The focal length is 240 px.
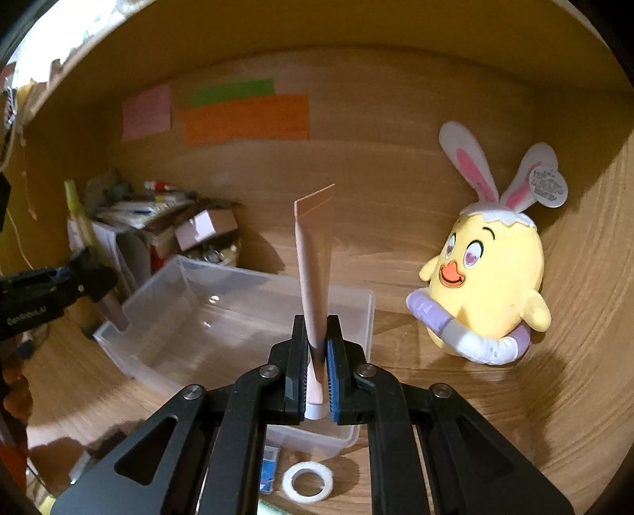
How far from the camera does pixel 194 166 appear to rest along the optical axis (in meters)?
0.35

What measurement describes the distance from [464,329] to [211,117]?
0.42 meters

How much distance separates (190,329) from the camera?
0.29 meters

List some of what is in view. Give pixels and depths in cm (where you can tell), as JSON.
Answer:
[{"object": "bin", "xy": [222, 317], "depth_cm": 31.1}, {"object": "pale tube", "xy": [314, 269], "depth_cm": 8.1}, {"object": "yellow bunny-eared plush", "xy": [487, 285], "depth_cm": 18.8}, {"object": "tape ring", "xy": [307, 481]}]

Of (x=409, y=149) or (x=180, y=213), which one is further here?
(x=180, y=213)

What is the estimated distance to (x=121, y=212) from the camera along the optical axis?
0.29m

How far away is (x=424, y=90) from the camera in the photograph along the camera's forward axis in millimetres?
223

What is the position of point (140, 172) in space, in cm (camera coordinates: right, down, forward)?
(-33.8, -17.9, 36.9)

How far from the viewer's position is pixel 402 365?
9.93 inches

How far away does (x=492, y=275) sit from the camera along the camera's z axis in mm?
186

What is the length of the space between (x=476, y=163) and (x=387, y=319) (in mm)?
233

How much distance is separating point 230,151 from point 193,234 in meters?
0.14

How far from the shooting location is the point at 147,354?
0.768 feet

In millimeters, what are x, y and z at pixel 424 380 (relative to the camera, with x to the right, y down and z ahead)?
(125, 131, 233)

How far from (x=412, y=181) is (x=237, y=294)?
0.27m

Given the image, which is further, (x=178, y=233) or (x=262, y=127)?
(x=178, y=233)

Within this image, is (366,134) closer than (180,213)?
Yes

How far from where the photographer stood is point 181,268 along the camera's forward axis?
0.30m
